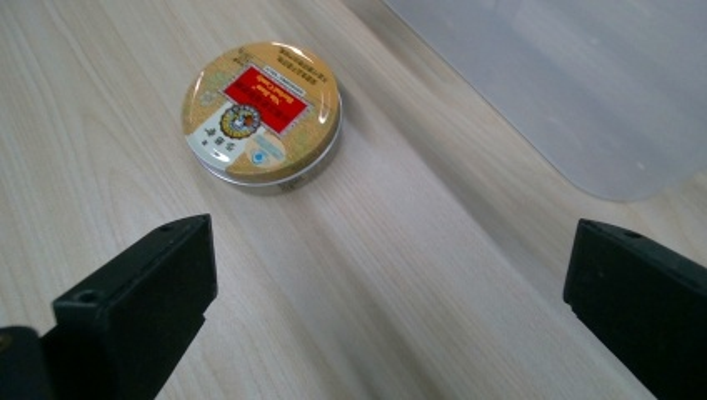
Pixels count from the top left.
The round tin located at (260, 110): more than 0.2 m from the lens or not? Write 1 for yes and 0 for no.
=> 0
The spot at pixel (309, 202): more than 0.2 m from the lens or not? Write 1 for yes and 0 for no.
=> 0
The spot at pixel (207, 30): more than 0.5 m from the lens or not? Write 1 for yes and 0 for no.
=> 0
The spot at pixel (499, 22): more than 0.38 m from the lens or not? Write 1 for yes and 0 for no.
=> 0
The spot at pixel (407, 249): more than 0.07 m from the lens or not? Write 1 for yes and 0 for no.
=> 1
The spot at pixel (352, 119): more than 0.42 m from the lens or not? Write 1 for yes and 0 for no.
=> 0
